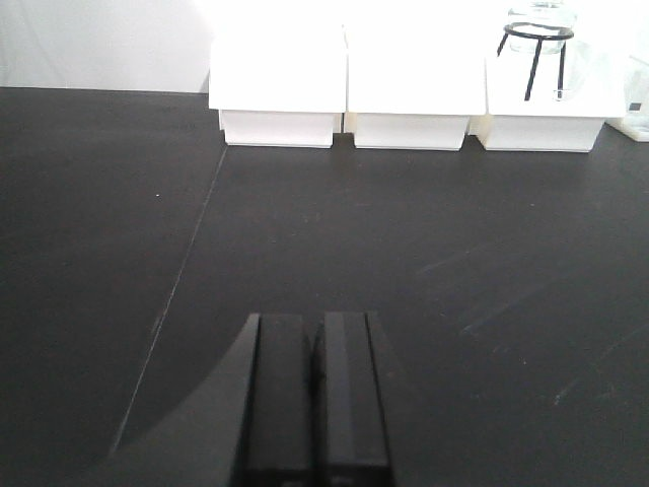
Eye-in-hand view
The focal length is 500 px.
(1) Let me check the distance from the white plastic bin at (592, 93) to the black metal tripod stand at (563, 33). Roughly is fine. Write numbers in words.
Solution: eight centimetres
